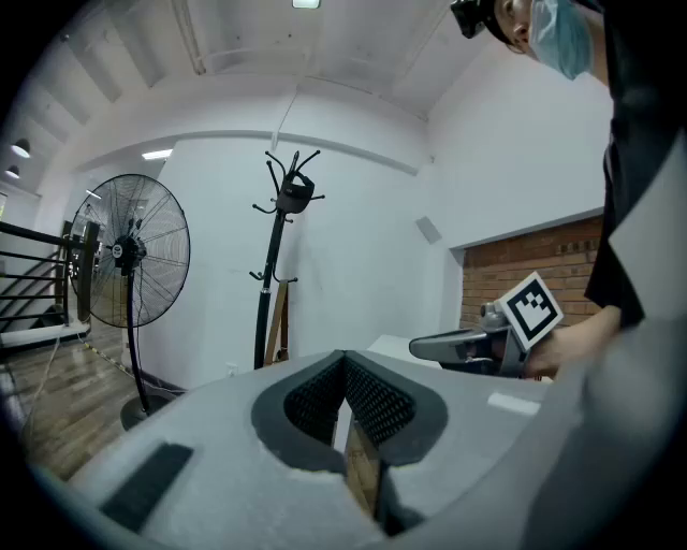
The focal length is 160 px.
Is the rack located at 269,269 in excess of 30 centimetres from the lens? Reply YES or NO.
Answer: YES
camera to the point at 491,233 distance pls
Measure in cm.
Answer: Roughly 74.3 centimetres from the viewpoint.
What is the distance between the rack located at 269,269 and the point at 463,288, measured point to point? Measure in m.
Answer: About 1.290 metres, straight-line.
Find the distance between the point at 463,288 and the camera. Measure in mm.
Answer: I'd say 1056 millimetres.
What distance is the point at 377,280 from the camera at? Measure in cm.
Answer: Approximately 111.5 centimetres.
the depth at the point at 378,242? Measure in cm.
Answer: Roughly 114.1 centimetres from the viewpoint.
